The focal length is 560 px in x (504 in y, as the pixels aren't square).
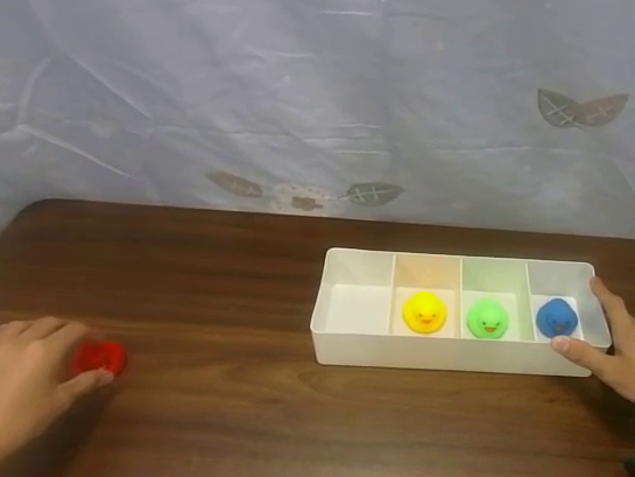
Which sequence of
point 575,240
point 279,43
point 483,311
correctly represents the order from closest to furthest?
point 279,43
point 483,311
point 575,240

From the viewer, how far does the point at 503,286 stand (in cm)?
61.3

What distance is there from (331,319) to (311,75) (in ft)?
0.843

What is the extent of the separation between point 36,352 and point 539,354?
43.7 centimetres

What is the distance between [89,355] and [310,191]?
29.2cm

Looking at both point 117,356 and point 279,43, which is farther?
point 117,356

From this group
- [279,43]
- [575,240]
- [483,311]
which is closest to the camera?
[279,43]

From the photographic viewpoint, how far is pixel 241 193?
0.729 metres

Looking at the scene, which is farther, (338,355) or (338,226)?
(338,226)

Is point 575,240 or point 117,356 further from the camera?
point 575,240

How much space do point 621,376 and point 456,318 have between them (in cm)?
20.2

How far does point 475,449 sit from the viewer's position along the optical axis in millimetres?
503

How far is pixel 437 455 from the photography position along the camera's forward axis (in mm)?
503

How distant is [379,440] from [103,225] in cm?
46.7

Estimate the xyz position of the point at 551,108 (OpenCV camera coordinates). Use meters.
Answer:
(0.232, -0.145, 0.528)

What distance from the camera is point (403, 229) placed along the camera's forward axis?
2.524 ft

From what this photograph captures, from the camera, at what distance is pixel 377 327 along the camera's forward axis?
0.538 meters

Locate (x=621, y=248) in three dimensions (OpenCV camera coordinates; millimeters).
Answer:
(399, 15, 684)

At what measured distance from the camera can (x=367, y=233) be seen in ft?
2.478

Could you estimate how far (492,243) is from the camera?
72.5cm

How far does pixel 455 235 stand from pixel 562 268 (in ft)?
0.652

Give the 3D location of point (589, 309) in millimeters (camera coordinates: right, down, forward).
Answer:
(300, 89, 580)

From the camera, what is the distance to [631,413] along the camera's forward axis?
1.663 feet
